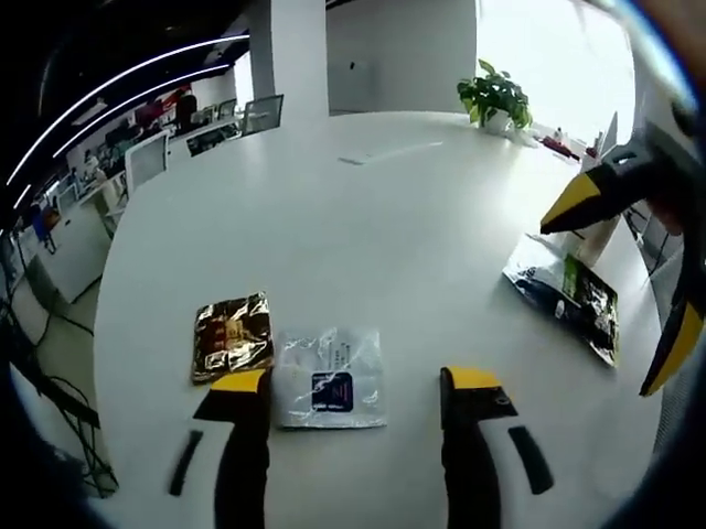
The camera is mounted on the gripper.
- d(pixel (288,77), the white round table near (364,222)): 2708 mm
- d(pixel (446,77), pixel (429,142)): 2315 mm
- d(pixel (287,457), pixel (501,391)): 107 mm
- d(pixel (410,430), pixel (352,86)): 3638 mm
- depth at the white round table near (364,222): 231 mm
